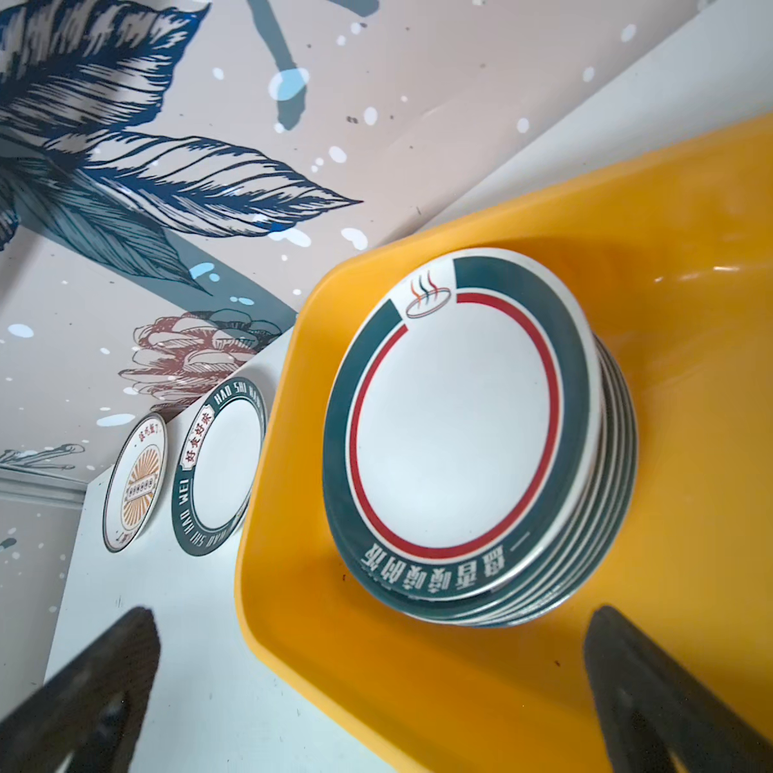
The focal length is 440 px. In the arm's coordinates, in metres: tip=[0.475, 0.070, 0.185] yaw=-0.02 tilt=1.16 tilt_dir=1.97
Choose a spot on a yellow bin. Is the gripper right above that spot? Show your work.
Yellow bin: at (771, 261)
Spot straight below the gripper: (610, 635)
Offset right in the picture ≈ 0.110 m
Offset up in the picture ≈ 0.139 m
Picture right, in the arm's axes = (cos(yaw), sin(yaw)) = (cos(-0.02), sin(-0.02)) = (1.000, -0.020)
Picture up, in the arm's axes = (-sin(yaw), cos(yaw)) = (0.020, 1.000)
Move = offset right × picture right + offset up × picture up = 0.110 × (1.000, -0.020) + 0.139 × (0.020, 1.000) = (0.113, 0.137) m
Target = tip + move = (0.475, 0.070) + (0.113, 0.137) = (0.588, 0.207) m
Length of the move = √(0.113² + 0.137²) = 0.178 m
Lined up (within 0.02 m)? 0.178 ≥ 0.02, so no
